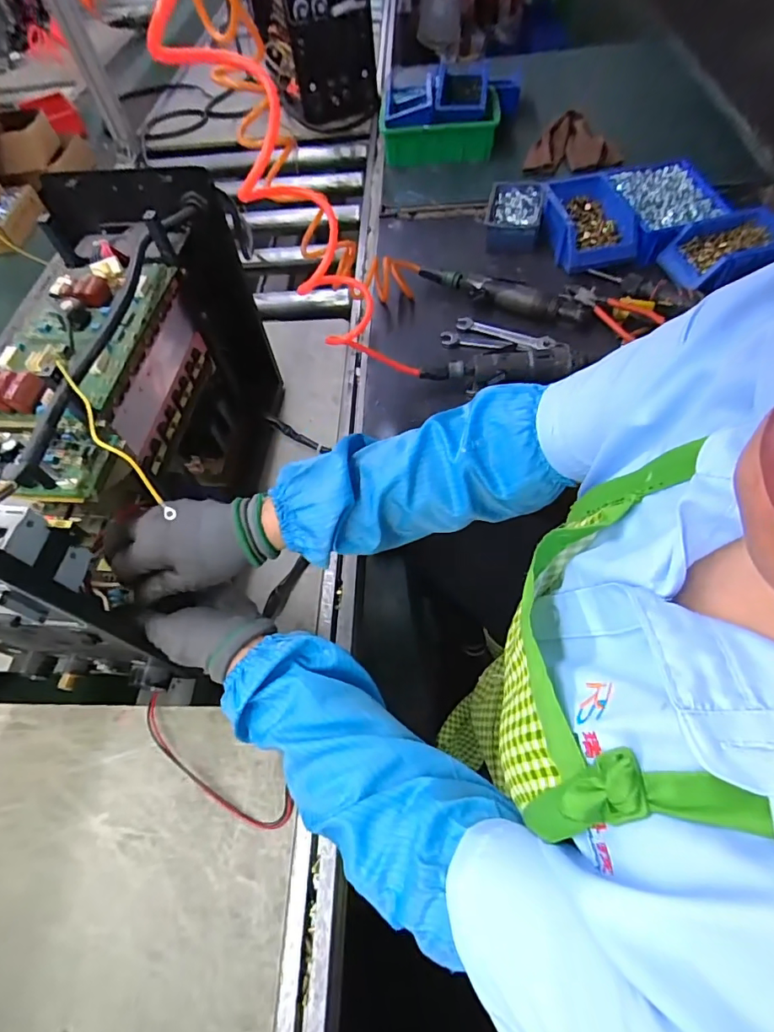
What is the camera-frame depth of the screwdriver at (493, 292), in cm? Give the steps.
Edges: (421, 269), (586, 319)
True size parallel to the image plane: about 28.1 cm
Apparent size = sqrt((586 - 421)^2 + (319 - 269)^2) = 172 px
Focal length: about 480 px
Distance = focal length * true size / apparent size = 480 * 28.1 / 172 = 78.4 cm
